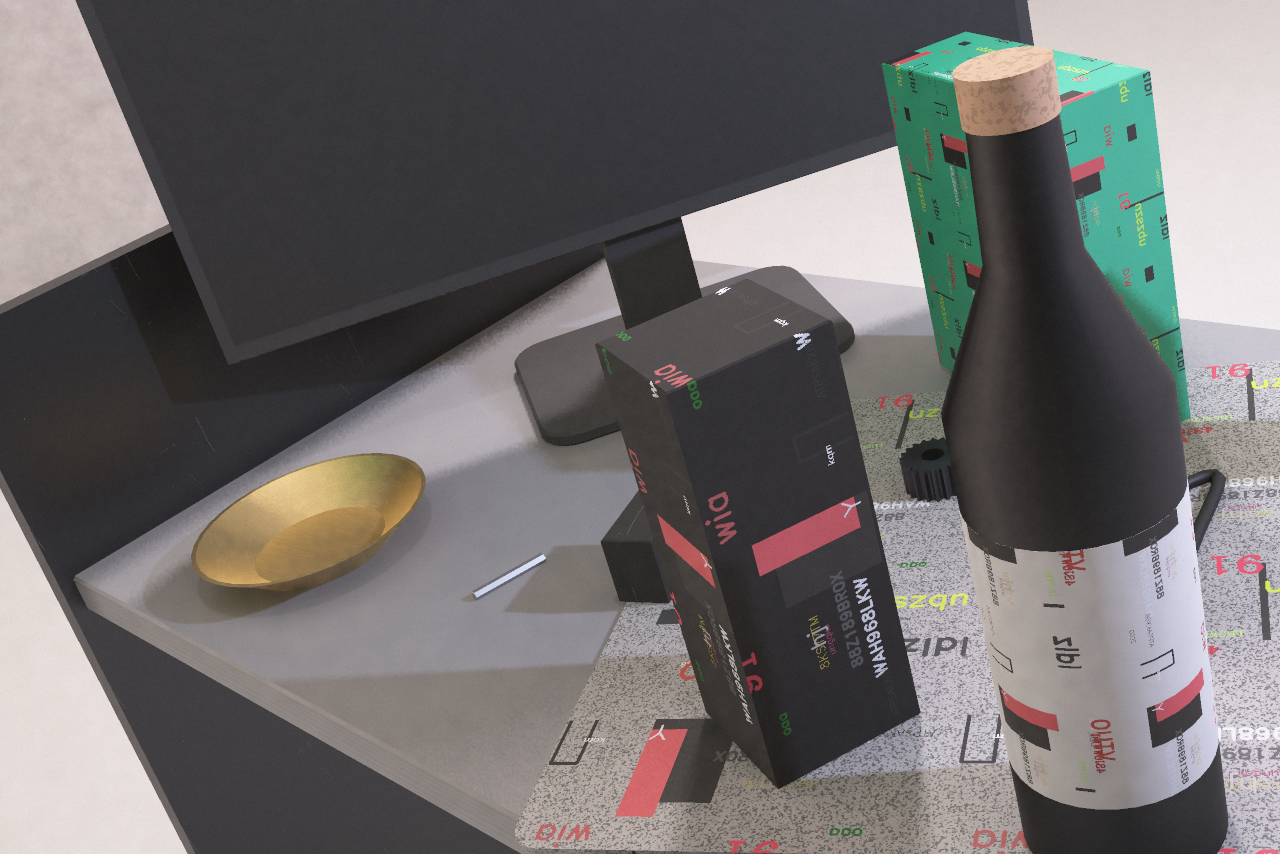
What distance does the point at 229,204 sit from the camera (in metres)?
0.985

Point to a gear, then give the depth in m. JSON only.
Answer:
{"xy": [928, 471], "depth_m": 0.830}

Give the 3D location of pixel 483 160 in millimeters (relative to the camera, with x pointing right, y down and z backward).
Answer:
(-101, -172, -1008)

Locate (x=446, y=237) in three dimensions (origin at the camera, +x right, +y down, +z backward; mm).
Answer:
(-126, -124, -1023)

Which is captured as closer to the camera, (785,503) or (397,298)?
(785,503)

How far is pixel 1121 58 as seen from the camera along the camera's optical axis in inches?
141.15

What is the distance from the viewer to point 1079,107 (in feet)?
2.464

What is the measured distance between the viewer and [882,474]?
87.6 centimetres

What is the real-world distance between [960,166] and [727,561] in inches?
13.13

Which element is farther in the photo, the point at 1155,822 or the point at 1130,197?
the point at 1130,197

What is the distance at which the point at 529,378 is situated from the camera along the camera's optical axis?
3.624ft

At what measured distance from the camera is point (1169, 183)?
2878mm

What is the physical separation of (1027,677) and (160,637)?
1.969 feet

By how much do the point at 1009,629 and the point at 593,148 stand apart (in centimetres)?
56.8

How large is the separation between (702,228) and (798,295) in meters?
2.229

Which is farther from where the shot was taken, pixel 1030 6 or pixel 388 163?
pixel 1030 6

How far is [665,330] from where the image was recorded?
2.081ft

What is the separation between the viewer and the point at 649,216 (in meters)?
1.047
